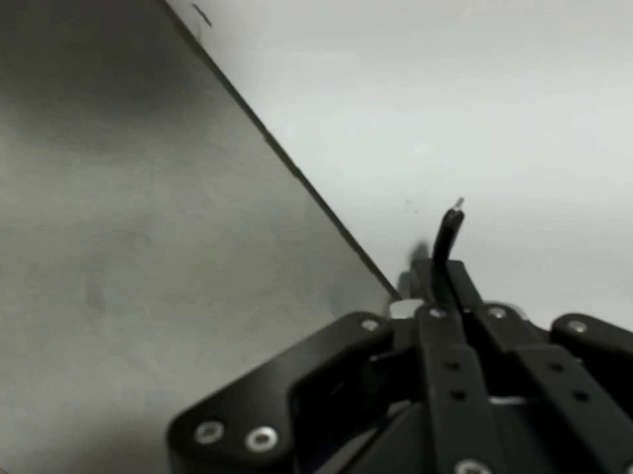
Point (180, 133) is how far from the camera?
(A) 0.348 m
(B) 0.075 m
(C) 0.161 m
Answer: C
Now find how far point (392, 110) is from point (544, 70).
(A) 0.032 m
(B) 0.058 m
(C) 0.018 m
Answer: B
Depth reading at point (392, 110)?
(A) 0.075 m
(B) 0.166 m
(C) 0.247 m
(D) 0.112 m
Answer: B
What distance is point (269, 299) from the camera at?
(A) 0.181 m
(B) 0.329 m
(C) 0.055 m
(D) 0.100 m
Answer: A
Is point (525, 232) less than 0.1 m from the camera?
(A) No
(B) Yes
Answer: A
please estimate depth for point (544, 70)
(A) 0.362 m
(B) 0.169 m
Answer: B
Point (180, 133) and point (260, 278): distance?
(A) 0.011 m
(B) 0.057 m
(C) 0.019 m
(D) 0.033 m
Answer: B
